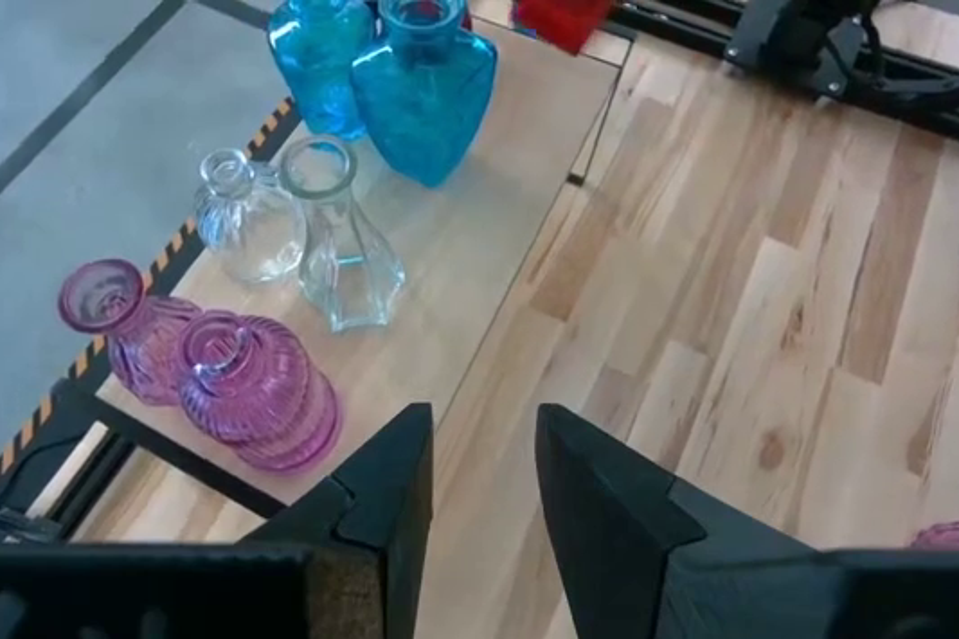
### Seen from the camera, does reaching the large teal-blue vase at pixel 425,69 from its right put the hand between the knobbly pink vase at pixel 958,533 and the large teal-blue vase at pixel 425,69?
yes

### Moving the knobbly pink vase at pixel 958,533 and the ribbed pink vase at pixel 258,395 only sideways so that one eclipses the other as seen from the camera, which gets eclipsed, the ribbed pink vase at pixel 258,395 or the knobbly pink vase at pixel 958,533?
the knobbly pink vase

### Reading the photo row by row from the bottom, which of the knobbly pink vase at pixel 958,533 or the ribbed pink vase at pixel 258,395 would you reach first?
the knobbly pink vase

### To have a horizontal scan of the image reach the ribbed pink vase at pixel 258,395 only after the knobbly pink vase at pixel 958,533, should it begin at the left or right edge?
right

### When a scanner sweeps this picture from top to bottom, does it reach the knobbly pink vase at pixel 958,533 later than the large teal-blue vase at pixel 425,69?
yes

### Cutting a taut straight cable from the camera to each object, which object, the ribbed pink vase at pixel 258,395 or the knobbly pink vase at pixel 958,533, gets the longer cable?
the knobbly pink vase

